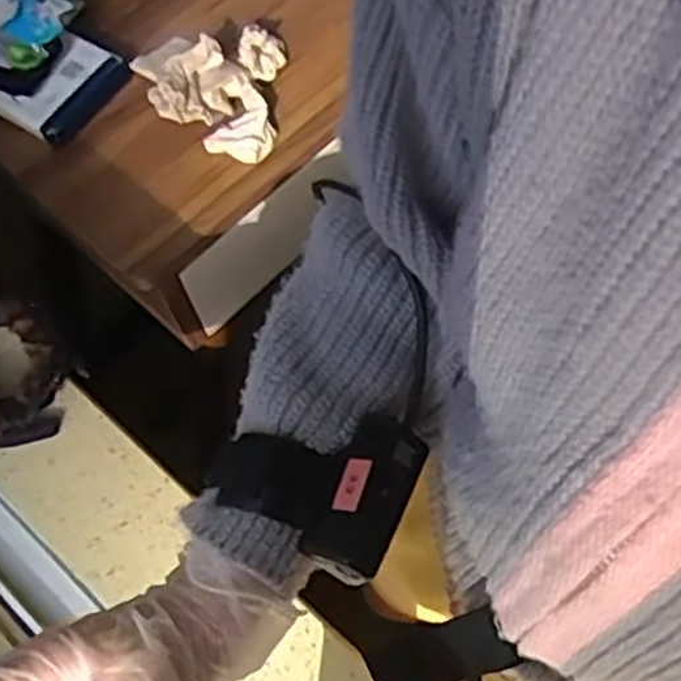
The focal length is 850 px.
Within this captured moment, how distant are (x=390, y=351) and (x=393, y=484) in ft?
0.206

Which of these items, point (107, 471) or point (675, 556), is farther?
point (107, 471)

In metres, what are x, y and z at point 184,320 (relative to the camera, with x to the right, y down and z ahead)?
(-0.155, -0.019, 0.867)

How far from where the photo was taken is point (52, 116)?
84.0cm

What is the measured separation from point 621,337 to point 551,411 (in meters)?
0.038

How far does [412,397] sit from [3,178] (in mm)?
767

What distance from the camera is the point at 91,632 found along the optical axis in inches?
13.55

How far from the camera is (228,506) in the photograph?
376mm

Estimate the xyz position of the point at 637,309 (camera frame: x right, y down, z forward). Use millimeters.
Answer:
(75, -8, 210)

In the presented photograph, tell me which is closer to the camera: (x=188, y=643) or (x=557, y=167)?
(x=557, y=167)

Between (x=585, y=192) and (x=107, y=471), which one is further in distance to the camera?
(x=107, y=471)

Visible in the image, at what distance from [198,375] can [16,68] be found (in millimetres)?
635

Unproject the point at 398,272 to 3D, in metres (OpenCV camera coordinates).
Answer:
(0.027, -0.031, 0.389)

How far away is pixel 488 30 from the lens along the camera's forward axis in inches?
9.77

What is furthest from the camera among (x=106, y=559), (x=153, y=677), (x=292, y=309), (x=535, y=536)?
(x=106, y=559)

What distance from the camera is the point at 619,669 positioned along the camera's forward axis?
26.0 centimetres

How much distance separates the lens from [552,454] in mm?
246

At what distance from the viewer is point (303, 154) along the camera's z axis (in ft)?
2.780

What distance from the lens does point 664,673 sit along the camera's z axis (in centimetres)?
24.4

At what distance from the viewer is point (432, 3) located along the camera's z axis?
0.268 meters

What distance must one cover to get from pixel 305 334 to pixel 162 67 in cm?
55.1

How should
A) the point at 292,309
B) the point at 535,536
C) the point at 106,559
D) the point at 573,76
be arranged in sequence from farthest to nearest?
the point at 106,559 → the point at 292,309 → the point at 535,536 → the point at 573,76

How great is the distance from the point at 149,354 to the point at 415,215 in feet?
3.521
